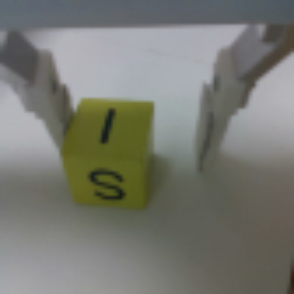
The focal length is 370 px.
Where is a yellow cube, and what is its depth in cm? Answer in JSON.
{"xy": [106, 152], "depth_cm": 14.5}
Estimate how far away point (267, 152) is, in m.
0.191
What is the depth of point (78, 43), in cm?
25.2
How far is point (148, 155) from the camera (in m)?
0.161
